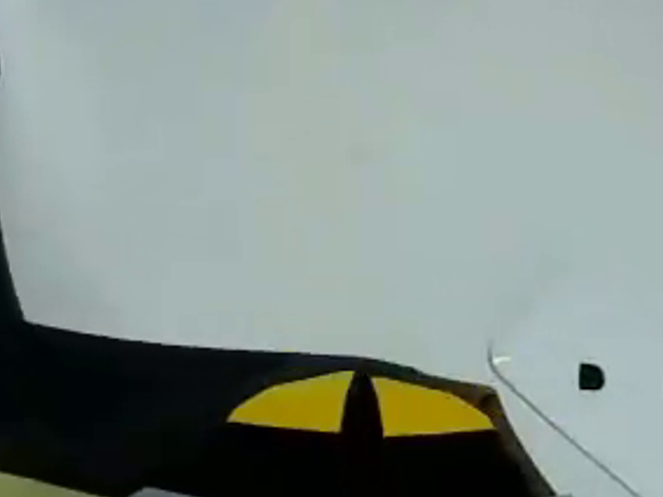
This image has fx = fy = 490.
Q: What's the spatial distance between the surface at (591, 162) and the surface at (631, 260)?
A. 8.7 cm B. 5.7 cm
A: B.
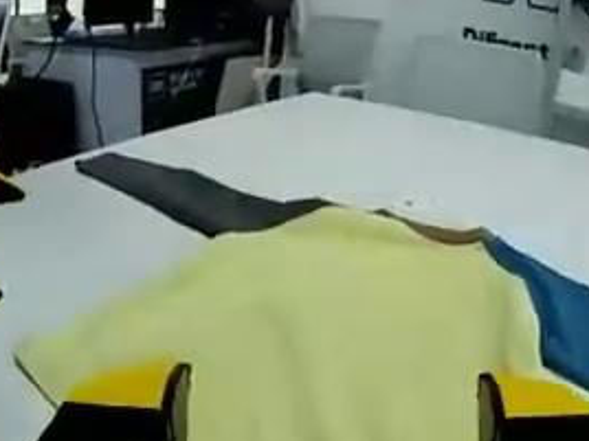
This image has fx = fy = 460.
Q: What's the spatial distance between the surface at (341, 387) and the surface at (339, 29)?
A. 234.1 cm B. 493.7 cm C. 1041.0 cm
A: A.
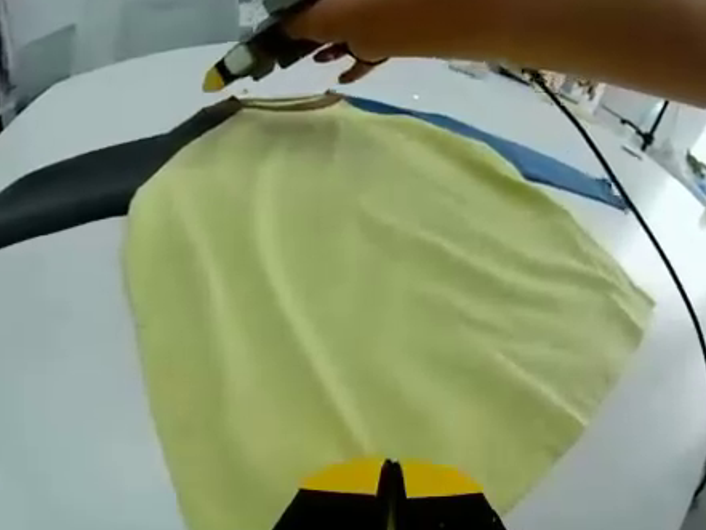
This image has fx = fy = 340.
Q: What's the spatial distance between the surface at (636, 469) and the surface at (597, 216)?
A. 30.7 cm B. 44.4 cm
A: A.
